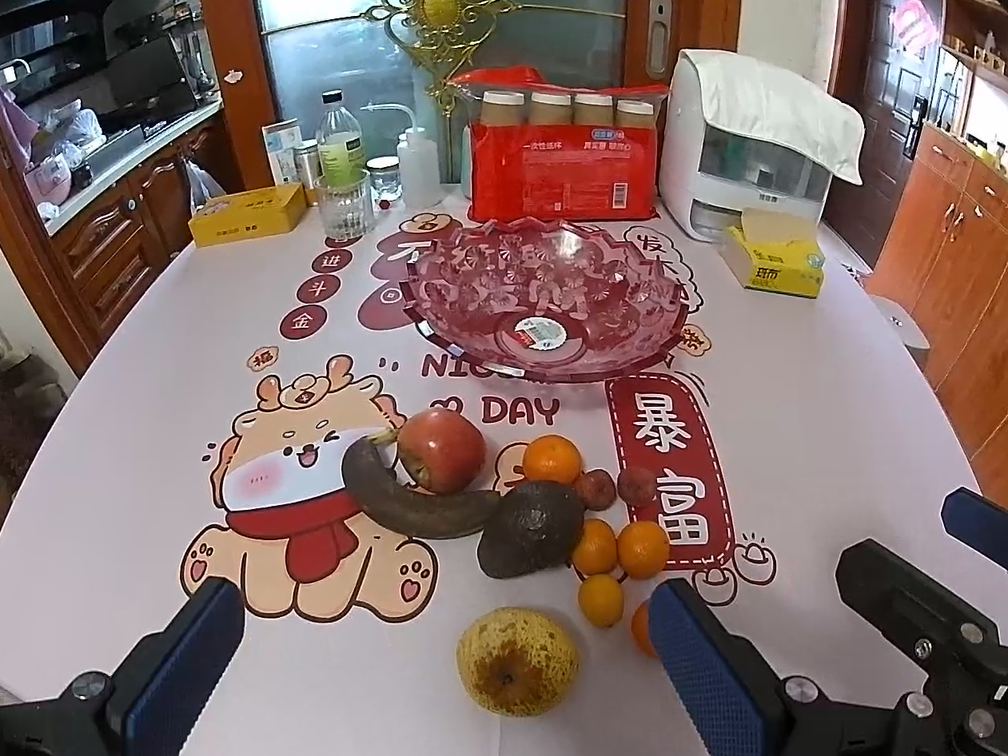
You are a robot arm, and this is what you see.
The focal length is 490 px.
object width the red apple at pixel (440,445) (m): 0.065
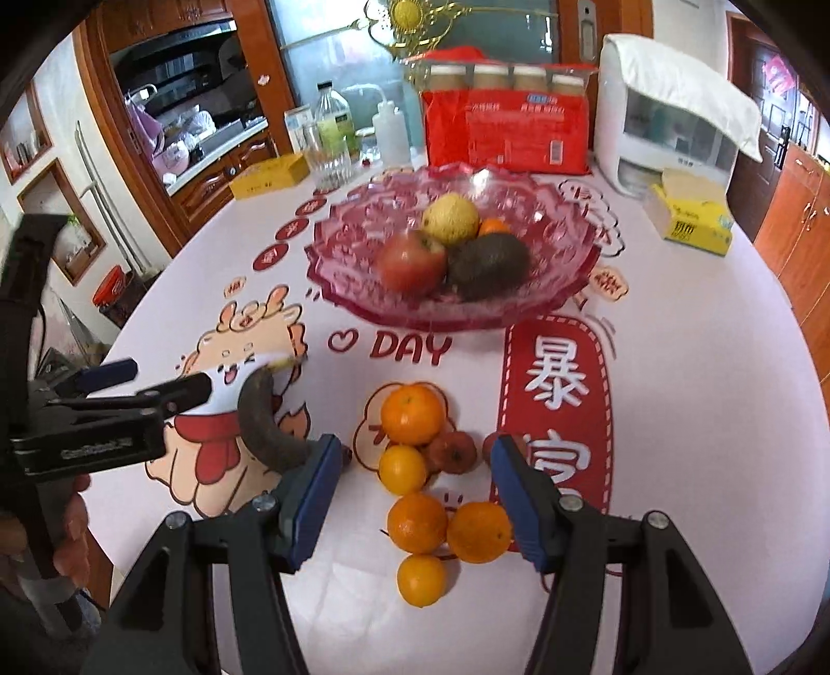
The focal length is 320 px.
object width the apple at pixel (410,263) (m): 0.062
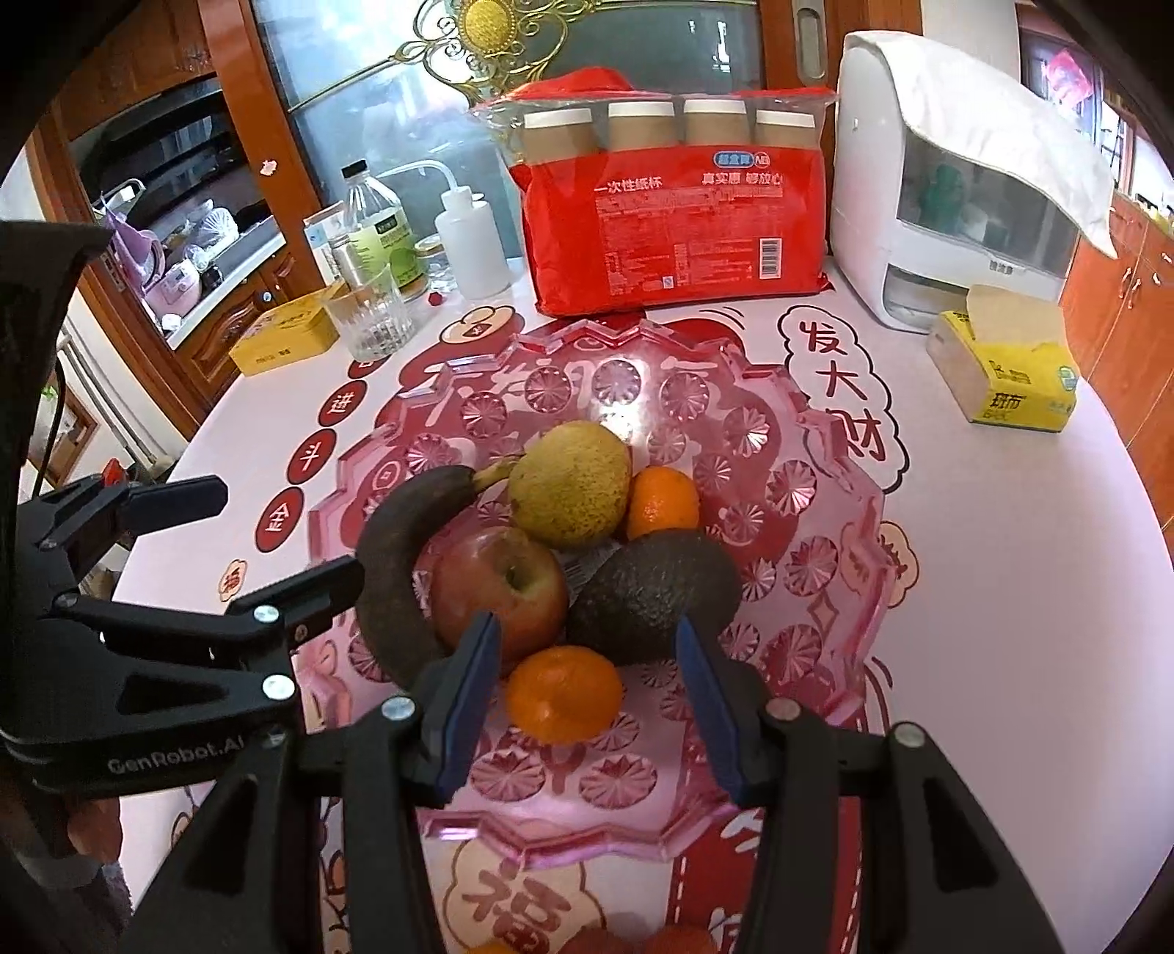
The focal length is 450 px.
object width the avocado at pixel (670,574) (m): 0.050
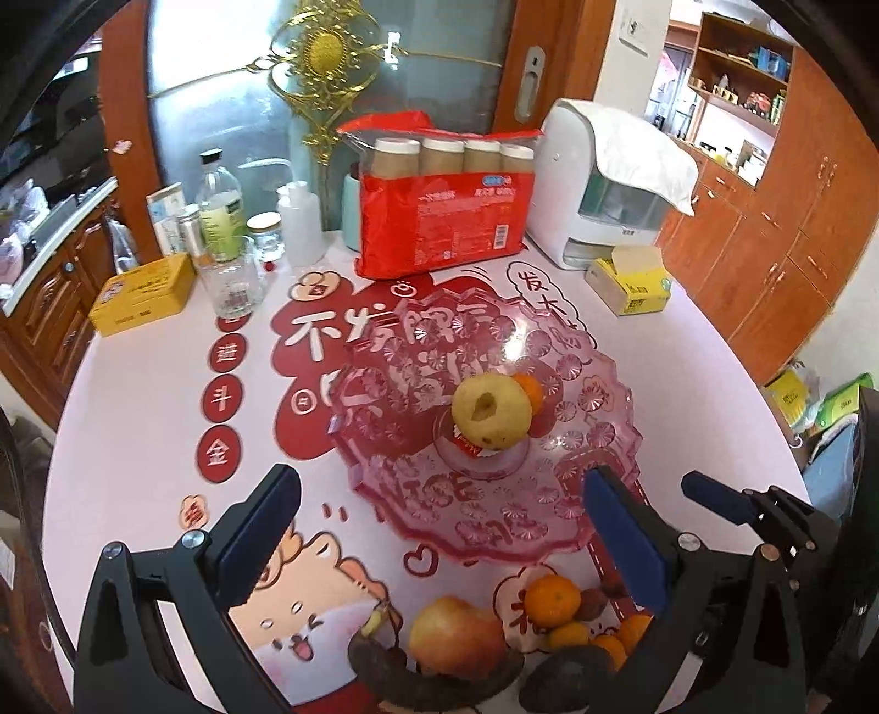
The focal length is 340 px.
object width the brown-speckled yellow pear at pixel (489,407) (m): 0.070
